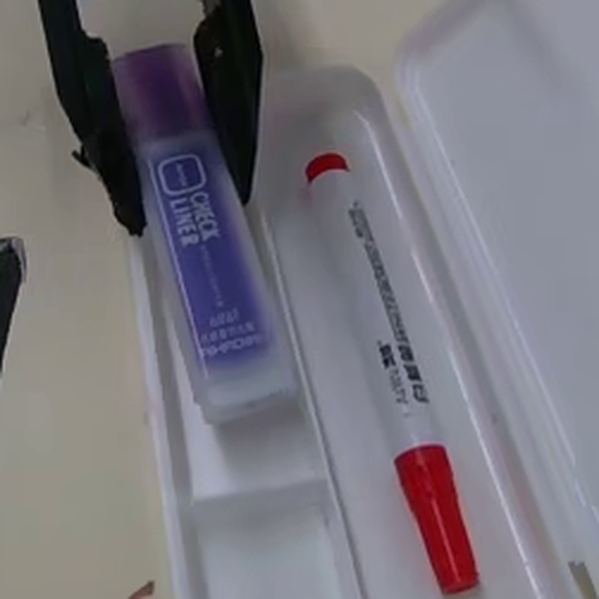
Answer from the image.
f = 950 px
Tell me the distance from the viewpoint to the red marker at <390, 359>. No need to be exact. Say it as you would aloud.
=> Twenty-five centimetres.
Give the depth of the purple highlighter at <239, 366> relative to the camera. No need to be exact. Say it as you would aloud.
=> Twenty-three centimetres.
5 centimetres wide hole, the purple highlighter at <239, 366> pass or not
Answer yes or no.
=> Yes.
